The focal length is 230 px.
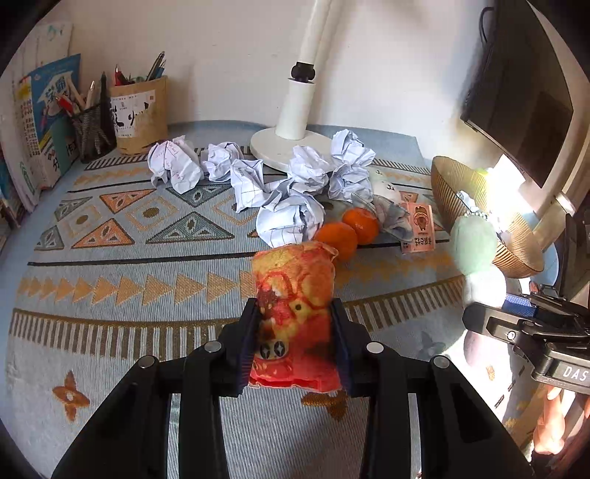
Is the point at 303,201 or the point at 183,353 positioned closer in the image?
the point at 183,353

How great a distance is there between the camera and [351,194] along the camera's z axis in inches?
10.01

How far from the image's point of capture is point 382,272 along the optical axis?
0.210 meters

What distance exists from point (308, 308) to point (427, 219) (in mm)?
203

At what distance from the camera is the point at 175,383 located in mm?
62

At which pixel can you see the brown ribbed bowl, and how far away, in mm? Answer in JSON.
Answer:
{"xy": [453, 192], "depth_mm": 219}

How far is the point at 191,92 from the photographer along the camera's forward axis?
0.300m

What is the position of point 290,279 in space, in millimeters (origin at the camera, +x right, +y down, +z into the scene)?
(-1, 16, 111)

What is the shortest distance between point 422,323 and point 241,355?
0.176 m

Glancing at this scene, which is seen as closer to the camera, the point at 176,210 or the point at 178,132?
the point at 176,210

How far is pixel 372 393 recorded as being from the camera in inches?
2.51

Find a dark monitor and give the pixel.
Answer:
(520, 110)

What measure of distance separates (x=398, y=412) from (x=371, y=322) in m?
0.132

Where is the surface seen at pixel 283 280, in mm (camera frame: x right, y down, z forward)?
(-5, 17, 111)

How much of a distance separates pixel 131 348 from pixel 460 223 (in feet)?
0.790

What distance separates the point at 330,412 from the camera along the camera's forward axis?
0.396 feet

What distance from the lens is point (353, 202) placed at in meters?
0.270

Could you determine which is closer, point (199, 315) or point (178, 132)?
point (199, 315)

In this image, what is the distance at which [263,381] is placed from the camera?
0.305ft
